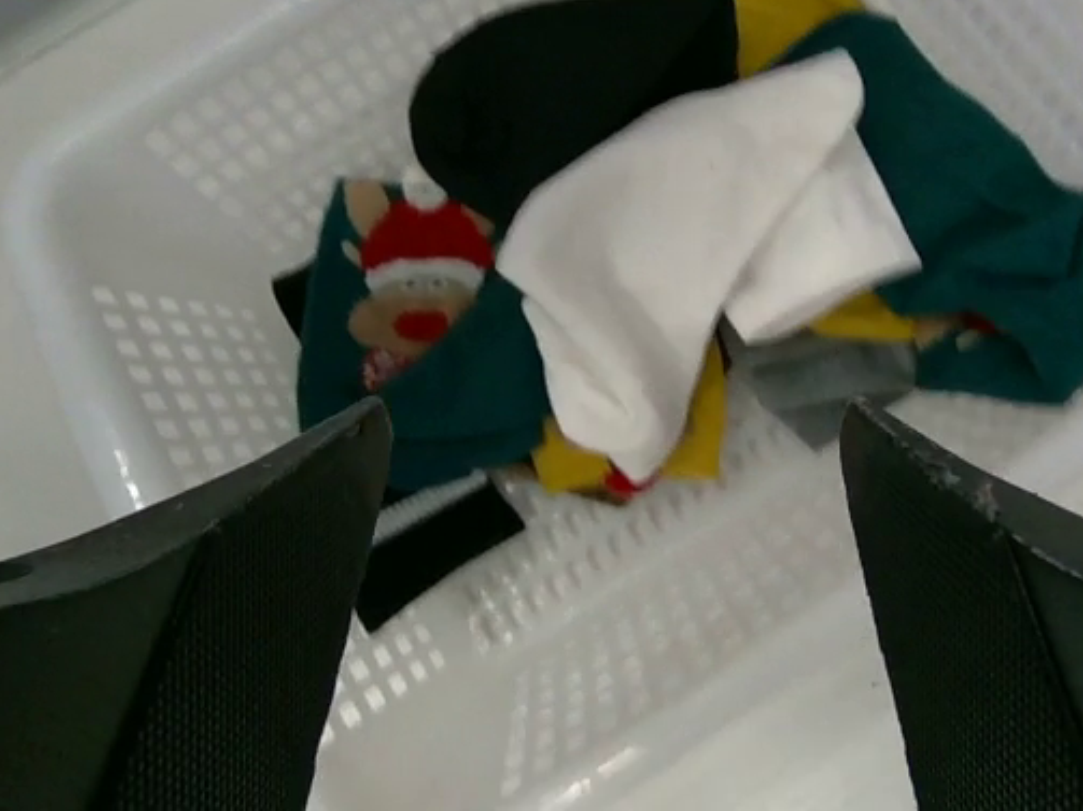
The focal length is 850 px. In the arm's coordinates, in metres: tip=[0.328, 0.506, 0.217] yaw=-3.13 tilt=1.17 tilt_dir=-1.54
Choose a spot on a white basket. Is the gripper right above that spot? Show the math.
White basket: at (597, 644)
Where the gripper would land: (638, 491)
Gap right in the image ≈ -0.014 m
Gap up in the image ≈ -0.052 m
Image right, in the arm's axes = (cos(yaw), sin(yaw)) = (cos(-3.13), sin(-3.13)) = (-1.000, -0.012)
Image up, in the arm's axes = (-sin(yaw), cos(yaw)) = (0.012, -1.000)
Move = gap right · image right + gap up · image up = -0.014 · (-1.000, -0.012) + (-0.052) · (0.012, -1.000) = (0.013, 0.052) m
Goal = tip + move = (0.328, 0.506) + (0.013, 0.052) = (0.341, 0.558) m
Distance to move = √(0.013² + 0.052²) = 0.054 m
Lined up (within 0.02 m)? 0.054 ≥ 0.02, so no
